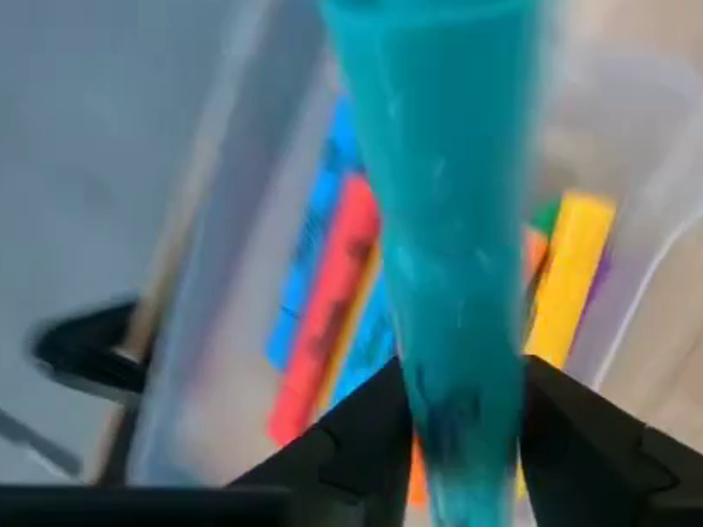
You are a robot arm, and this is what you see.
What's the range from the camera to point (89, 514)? Somewhere near 0.037 m.
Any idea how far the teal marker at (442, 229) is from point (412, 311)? Somewhere around 0.013 m.
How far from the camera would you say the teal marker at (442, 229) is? The teal marker at (442, 229) sits about 0.061 m away.
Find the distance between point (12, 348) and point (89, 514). Straight line: 1.702 m.
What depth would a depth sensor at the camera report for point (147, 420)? It's 0.270 m away.
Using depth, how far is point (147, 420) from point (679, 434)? 0.239 m or so.
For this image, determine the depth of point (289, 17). Looks like 0.244 m.
